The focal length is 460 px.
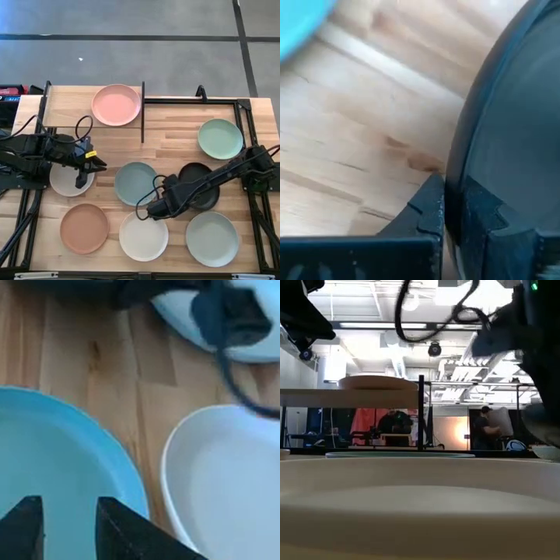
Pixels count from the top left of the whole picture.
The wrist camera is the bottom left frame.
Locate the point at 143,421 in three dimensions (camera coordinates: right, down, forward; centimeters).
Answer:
(0.0, 0.1, 40.8)

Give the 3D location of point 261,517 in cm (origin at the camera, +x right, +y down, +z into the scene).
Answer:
(9.3, 7.8, 38.9)

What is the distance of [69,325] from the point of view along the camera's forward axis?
453 millimetres

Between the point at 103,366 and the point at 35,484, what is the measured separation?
5.97 inches

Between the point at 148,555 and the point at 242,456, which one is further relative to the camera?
the point at 242,456

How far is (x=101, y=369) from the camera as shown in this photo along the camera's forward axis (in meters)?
0.430

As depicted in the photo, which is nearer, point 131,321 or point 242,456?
point 242,456

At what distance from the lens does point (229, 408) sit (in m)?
0.431

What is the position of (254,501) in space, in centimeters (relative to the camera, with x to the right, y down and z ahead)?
(8.9, 6.7, 39.7)

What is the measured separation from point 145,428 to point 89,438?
6.1 cm

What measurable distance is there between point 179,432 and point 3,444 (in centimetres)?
14.5

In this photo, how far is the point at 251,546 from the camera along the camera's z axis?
366 mm

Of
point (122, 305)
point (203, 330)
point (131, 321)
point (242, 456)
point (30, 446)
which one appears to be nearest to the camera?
point (203, 330)

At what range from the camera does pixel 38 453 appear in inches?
13.43

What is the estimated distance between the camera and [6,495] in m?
0.309

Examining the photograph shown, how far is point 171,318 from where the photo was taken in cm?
48.8

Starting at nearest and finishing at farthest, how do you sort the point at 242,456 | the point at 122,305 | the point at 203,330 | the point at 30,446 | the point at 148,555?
the point at 148,555 < the point at 203,330 < the point at 30,446 < the point at 122,305 < the point at 242,456

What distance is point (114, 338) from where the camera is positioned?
18.34 inches

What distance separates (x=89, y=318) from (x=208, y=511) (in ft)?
0.741

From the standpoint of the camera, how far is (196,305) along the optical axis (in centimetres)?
30.7

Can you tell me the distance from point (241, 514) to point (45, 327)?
24.2cm

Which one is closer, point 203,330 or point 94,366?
point 203,330

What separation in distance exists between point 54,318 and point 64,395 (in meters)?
0.102
